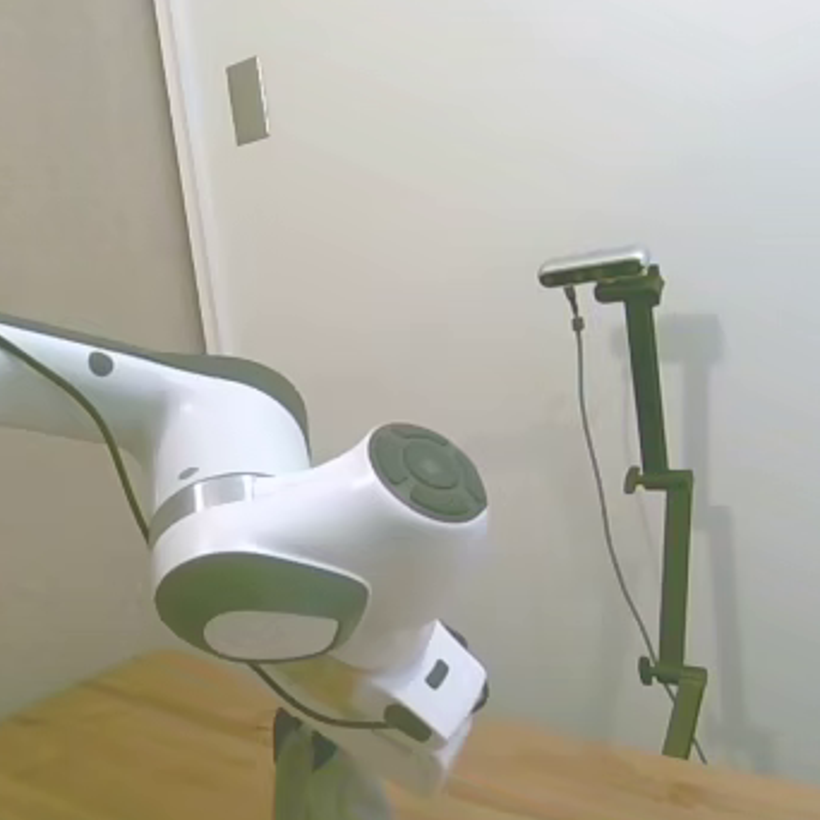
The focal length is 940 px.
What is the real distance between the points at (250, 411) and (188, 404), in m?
0.035
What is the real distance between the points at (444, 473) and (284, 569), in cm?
9.7
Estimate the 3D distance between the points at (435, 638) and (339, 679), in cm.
7.1
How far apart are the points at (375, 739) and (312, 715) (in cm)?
4.8
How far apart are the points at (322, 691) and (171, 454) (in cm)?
17.6
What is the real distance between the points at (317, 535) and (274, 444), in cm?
7.0
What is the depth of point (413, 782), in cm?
63.6
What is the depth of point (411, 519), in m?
0.464
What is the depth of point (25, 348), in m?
0.479
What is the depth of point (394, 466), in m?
0.471
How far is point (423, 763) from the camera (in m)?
0.617
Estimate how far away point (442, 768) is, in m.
0.600
